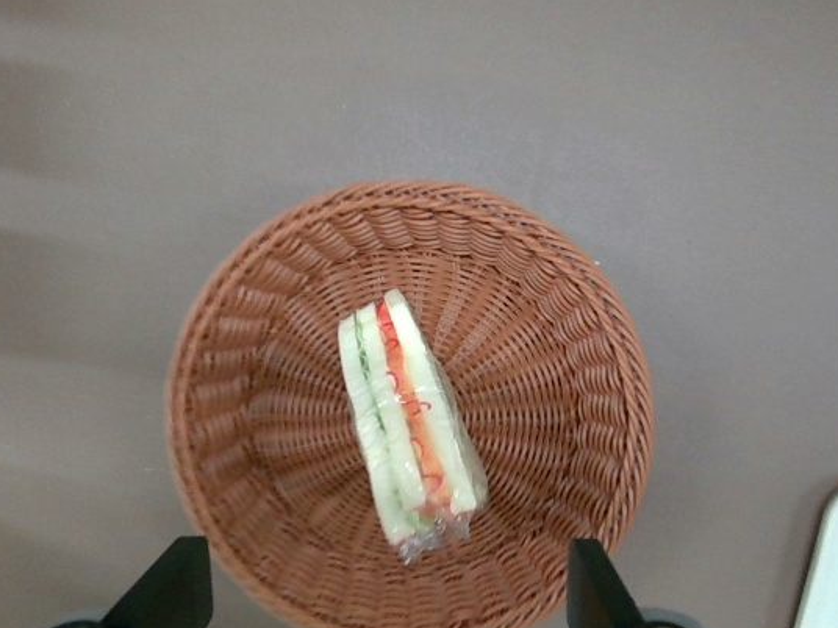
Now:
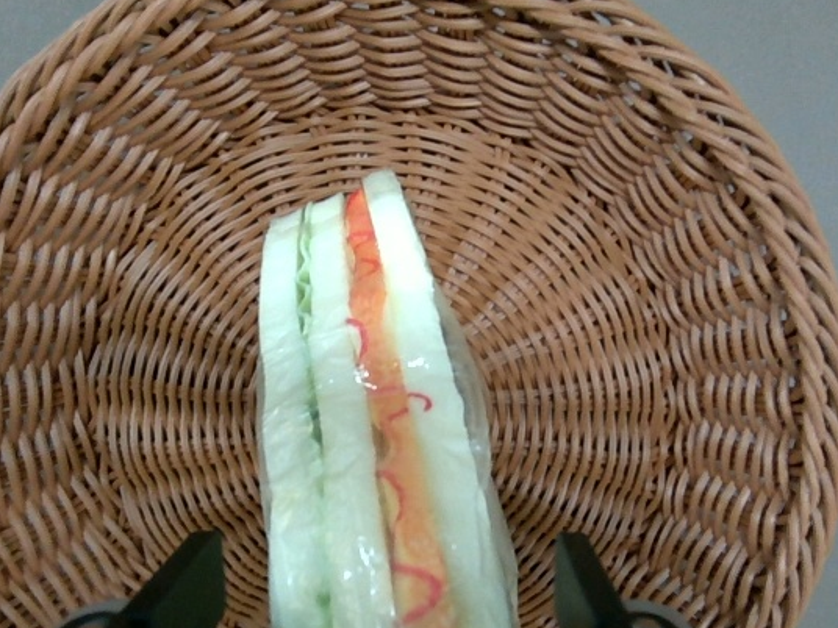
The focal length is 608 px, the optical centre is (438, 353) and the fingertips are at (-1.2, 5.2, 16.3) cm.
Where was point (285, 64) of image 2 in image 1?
[335, 242]
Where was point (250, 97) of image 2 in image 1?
[319, 258]
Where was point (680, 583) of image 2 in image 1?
[588, 485]
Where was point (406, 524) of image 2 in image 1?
[425, 457]
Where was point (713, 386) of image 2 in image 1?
[589, 373]
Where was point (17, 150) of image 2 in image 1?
[216, 311]
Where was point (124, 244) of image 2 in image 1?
[260, 342]
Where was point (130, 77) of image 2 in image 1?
[264, 265]
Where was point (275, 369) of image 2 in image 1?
[357, 400]
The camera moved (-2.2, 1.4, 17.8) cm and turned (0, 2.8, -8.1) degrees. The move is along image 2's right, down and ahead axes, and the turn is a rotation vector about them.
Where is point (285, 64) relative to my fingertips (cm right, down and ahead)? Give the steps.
Match in image 1: (335, 242)
Lens distortion: small
Without the rotation = (335, 242) rotated by (0, -2.8, 8.1) degrees = (321, 225)
Disparity in y = 225 - 64 = 161 px
Pixels from centre = 225 - 353 = -128 px
Depth = (focal length * move down - pixels from centre * move ahead) / disparity = (608 * 1.4 - (-128) * 17.8) / 161 = (851.2 - (-2278.4)) / 161 = 3129.6 / 161 = 19.4 cm
Right of the camera = (x - centre x) * depth / focal length = (285 - 438) * 19.4 / 608 = -4.9 cm
Down from the camera = (y - centre y) * depth / focal length = (64 - 353) * 19.4 / 608 = -9.2 cm
From the fingertips = (right, down, depth) - fingertips = (-4.9, -9.2, 19.4) - (-1.2, 5.2, 16.3) = (-3.7, -14.4, 3.1) cm
Between the fingers? no
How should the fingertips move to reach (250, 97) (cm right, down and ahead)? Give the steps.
Match in image 1: (319, 258)
Lens distortion: small
Without the rotation = (319, 258) rotated by (0, -2.8, 8.1) degrees = (303, 239)
Disparity in y = 239 - 97 = 142 px
Pixels from centre = 239 - 353 = -114 px
Depth = (focal length * move down - pixels from centre * move ahead) / disparity = (608 * 1.4 - (-114) * 17.8) / 142 = (851.2 - (-2029.2)) / 142 = 2880.4 / 142 = 20.3 cm
Right of the camera = (x - centre x) * depth / focal length = (250 - 438) * 20.3 / 608 = -6.3 cm
Down from the camera = (y - centre y) * depth / focal length = (97 - 353) * 20.3 / 608 = -8.5 cm
From the fingertips = (right, down, depth) - fingertips = (-6.3, -8.5, 20.3) - (-1.2, 5.2, 16.3) = (-5.1, -13.7, 4.0) cm
Between the fingers? no
